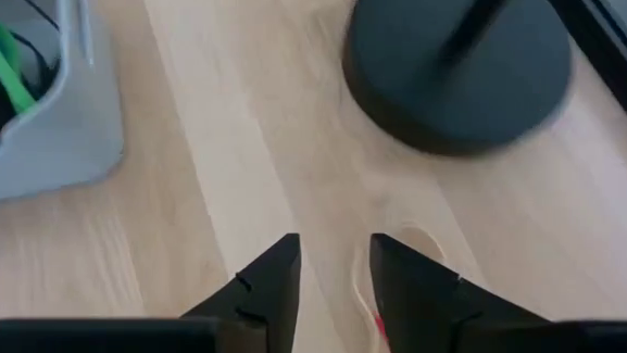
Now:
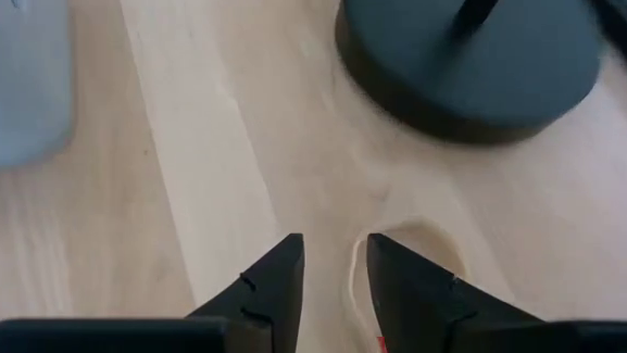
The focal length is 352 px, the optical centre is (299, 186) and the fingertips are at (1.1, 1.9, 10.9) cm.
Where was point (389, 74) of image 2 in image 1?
[387, 102]
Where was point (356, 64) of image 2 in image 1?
[359, 91]
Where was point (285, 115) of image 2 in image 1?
[299, 134]
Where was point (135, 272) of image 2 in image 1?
[185, 271]
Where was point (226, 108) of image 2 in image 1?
[249, 128]
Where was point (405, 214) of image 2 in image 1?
[403, 220]
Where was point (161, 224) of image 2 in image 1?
[202, 230]
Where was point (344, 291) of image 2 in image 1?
[350, 287]
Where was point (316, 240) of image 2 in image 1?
[326, 242]
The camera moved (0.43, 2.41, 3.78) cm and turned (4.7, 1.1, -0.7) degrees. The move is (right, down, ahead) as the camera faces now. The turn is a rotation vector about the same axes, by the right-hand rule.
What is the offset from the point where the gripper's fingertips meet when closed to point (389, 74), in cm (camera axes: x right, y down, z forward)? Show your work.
Match in image 1: (387, 102)
Lens distortion: small
Corrected for the turn = (387, 102) rotated by (-4.7, -1.1, 0.7) degrees = (379, 133)
Parallax in y = 133 - 74 = 59 px
Pixels from centre = 133 - 186 = -53 px
Depth = (focal length * move down - pixels from centre * move ahead) / parallax = (352 * 2.41 - (-53) * 3.78) / 59 = (848.32 - (-200.34)) / 59 = 1048.66 / 59 = 17.8 cm
Right of the camera = (x - centre x) * depth / focal length = (389 - 299) * 17.8 / 352 = 4.6 cm
Down from the camera = (y - centre y) * depth / focal length = (74 - 186) * 17.8 / 352 = -5.7 cm
From the fingertips = (right, down, depth) - fingertips = (4.6, -5.7, 17.8) - (1.1, 1.9, 10.9) = (3.5, -7.6, 6.9) cm
Would the fingertips close on that exact spot? no
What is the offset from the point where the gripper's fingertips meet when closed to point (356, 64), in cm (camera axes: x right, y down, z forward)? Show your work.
Match in image 1: (359, 91)
Lens distortion: small
Corrected for the turn = (359, 91) rotated by (-4.7, -1.1, 0.7) degrees = (352, 122)
Parallax in y = 122 - 64 = 58 px
Pixels from centre = 122 - 186 = -64 px
Depth = (focal length * move down - pixels from centre * move ahead) / parallax = (352 * 2.41 - (-64) * 3.78) / 58 = (848.32 - (-241.92)) / 58 = 1090.24 / 58 = 18.8 cm
Right of the camera = (x - centre x) * depth / focal length = (356 - 299) * 18.8 / 352 = 3.0 cm
Down from the camera = (y - centre y) * depth / focal length = (64 - 186) * 18.8 / 352 = -6.5 cm
From the fingertips = (right, down, depth) - fingertips = (3.0, -6.5, 18.8) - (1.1, 1.9, 10.9) = (1.9, -8.4, 7.9) cm
Would the fingertips close on that exact spot? no
